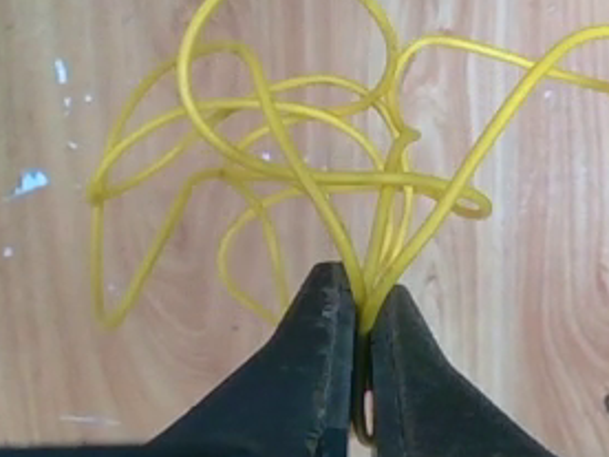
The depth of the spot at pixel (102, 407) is 0.37 metres.
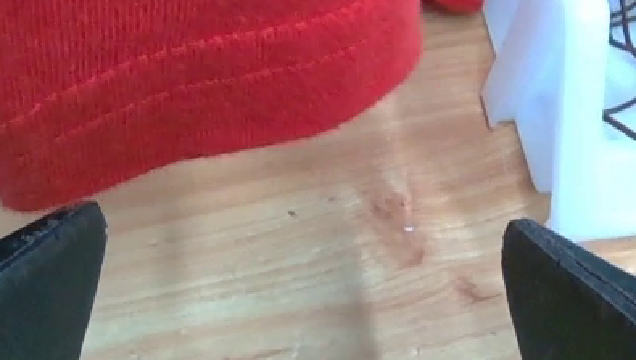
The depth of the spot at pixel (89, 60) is 0.07 metres.
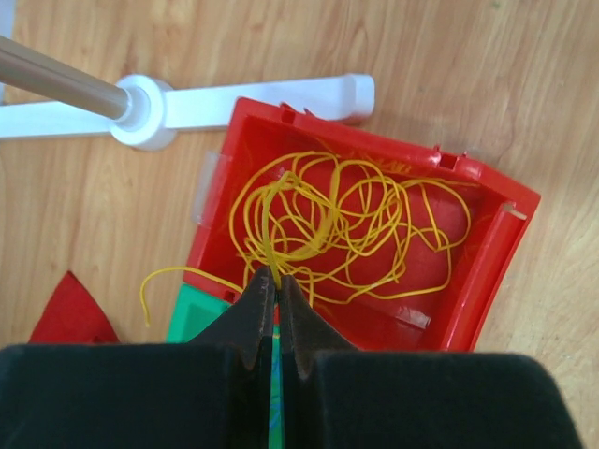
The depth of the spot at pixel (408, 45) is 0.28 metres.
